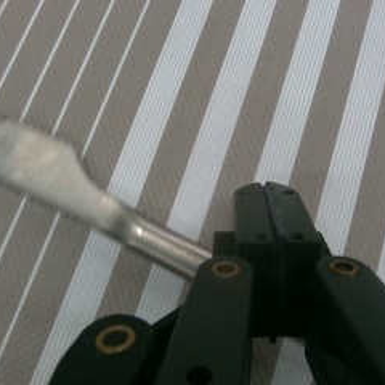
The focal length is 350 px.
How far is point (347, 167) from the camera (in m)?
0.116
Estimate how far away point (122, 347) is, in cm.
5.5
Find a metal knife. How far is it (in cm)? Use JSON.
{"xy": [27, 166], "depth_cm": 11.5}
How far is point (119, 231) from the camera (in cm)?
11.1
